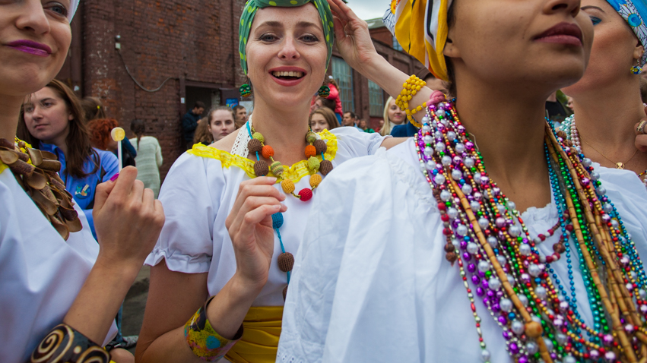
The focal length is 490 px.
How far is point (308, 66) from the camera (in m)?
0.81
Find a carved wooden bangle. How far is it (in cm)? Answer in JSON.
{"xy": [70, 358], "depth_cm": 49.8}
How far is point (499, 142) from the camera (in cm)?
59.2
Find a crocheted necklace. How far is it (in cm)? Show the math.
Position in the image: (287, 185)
Endpoints: (286, 298), (309, 129)
Span in pixels = √((309 - 286)² + (298 - 129)²) = 171 px
True span ≈ 27.7 cm
Distance from the camera = focal length × true span / span in pixels = 490 × 27.7 / 171 = 79.4 cm
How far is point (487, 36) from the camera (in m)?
0.53
